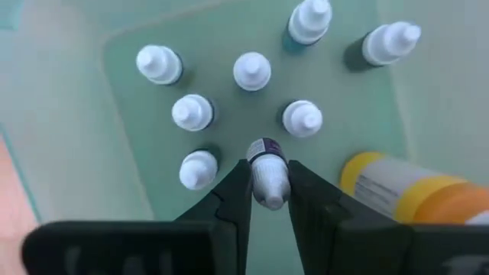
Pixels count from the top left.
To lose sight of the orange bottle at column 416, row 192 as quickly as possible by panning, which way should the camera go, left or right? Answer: Left
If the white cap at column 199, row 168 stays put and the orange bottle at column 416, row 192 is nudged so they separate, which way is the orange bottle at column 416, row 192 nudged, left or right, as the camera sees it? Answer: Right
